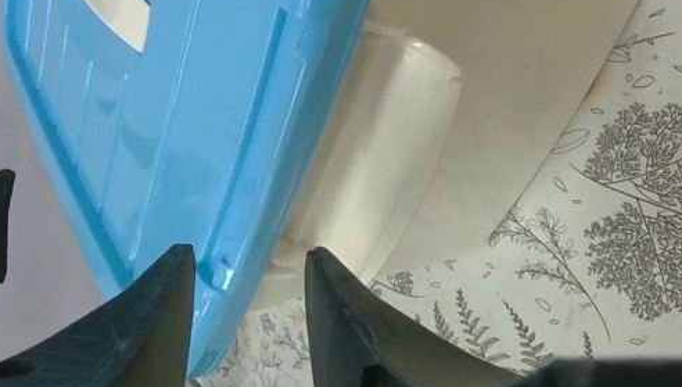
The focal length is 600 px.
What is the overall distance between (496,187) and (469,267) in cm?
6.7

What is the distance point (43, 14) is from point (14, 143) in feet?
0.95

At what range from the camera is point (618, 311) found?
0.28m

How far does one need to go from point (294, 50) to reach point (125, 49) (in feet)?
0.38

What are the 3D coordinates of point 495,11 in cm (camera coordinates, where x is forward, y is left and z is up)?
(20.9, -5.1, 6.1)

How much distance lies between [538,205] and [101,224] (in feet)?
0.69

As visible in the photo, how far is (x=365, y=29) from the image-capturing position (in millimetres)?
157

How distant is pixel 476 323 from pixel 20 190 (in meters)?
0.47

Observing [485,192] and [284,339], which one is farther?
[284,339]

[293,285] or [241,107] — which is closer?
[241,107]

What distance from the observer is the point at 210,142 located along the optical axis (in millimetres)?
185

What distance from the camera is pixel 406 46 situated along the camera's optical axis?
0.17 meters

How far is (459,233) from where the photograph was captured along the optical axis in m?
0.30

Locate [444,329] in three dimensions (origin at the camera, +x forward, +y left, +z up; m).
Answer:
(0.358, -0.058, -0.078)

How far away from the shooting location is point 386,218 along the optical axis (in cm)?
18.5

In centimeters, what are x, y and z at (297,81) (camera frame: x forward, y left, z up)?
(15.3, 1.1, 2.9)

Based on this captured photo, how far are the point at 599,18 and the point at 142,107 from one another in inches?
7.28

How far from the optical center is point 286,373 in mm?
484

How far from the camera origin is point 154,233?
0.23 meters

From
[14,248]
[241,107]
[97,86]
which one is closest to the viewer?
[241,107]

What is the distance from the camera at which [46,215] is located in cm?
60.3

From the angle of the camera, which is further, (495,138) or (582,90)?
(582,90)

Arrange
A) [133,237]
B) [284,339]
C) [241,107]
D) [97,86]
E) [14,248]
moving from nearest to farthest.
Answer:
[241,107] → [133,237] → [97,86] → [284,339] → [14,248]
